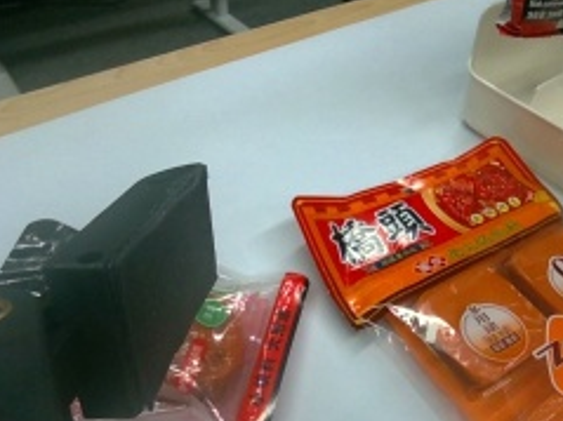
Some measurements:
[INFO] the surface at (x=41, y=344) depth value: 65 mm
[INFO] camera depth of the surface at (x=208, y=365): 237 mm
[INFO] the surface at (x=267, y=15) depth: 1999 mm
[INFO] the surface at (x=159, y=335) depth (from camera): 84 mm
[INFO] the surface at (x=312, y=116) z distance from camera: 412 mm
[INFO] the surface at (x=274, y=3) distance to camera: 2083 mm
[INFO] the surface at (x=147, y=123) depth: 404 mm
